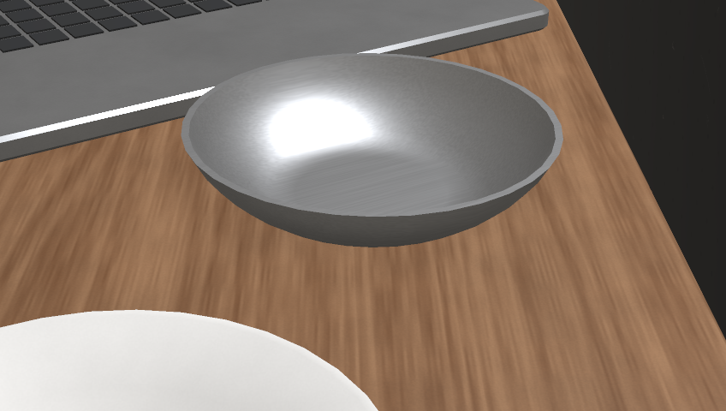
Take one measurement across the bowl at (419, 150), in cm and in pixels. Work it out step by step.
Physical span ≈ 14.3 cm
Endpoints: (186, 150), (560, 150)
Span in pixels = 560 - 186 = 374 px
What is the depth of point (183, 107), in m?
0.546
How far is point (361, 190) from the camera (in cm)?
48.1
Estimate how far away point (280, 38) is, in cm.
60.9
